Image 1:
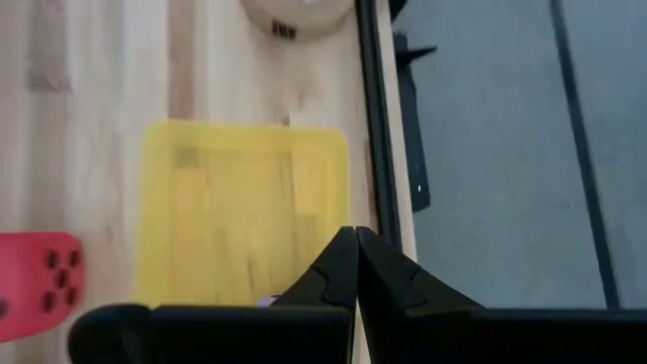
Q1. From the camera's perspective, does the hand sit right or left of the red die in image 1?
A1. right

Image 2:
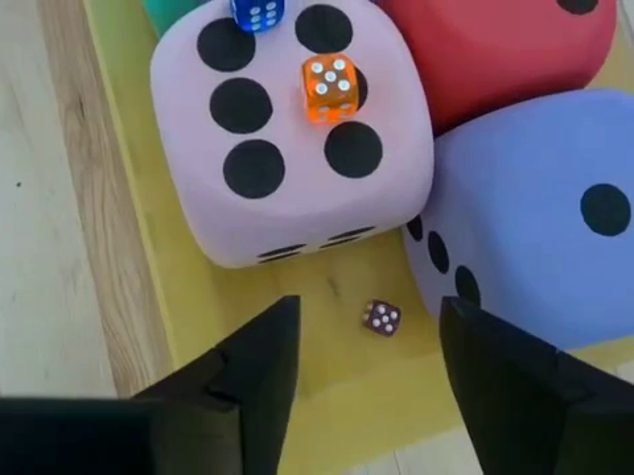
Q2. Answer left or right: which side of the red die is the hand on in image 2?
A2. left

